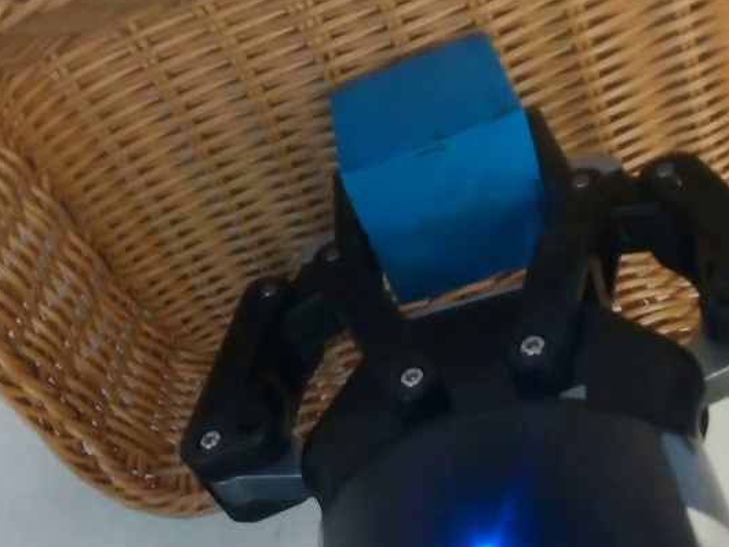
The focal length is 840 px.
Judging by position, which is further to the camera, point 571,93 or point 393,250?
point 571,93

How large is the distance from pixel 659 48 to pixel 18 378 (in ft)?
0.74

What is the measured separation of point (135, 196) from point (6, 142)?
44 mm

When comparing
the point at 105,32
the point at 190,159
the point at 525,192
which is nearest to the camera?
the point at 525,192

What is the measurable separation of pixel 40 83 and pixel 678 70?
200 millimetres

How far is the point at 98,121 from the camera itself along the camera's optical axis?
272 mm

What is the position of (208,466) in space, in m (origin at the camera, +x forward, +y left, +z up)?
(0.153, 0.029, -0.035)

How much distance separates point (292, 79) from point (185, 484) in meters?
0.15

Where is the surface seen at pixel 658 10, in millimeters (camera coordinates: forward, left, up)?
(258, -88, 79)

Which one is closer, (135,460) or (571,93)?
(571,93)

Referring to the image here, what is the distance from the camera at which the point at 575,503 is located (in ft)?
0.36

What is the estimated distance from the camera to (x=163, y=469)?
0.31m

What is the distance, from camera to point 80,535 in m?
0.41

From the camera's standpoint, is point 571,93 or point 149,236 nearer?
point 571,93

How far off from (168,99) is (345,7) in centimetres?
6.3

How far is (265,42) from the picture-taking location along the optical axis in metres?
0.26

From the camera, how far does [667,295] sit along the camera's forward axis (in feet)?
0.92

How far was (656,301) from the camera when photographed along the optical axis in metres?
0.28

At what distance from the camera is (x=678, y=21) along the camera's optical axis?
26.0cm

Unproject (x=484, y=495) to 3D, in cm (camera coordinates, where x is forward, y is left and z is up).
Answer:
(11.2, -1.6, -3.0)

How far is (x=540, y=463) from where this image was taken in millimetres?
114

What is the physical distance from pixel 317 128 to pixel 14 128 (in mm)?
98

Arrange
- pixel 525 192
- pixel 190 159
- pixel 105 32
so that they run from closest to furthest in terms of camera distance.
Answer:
1. pixel 525 192
2. pixel 105 32
3. pixel 190 159
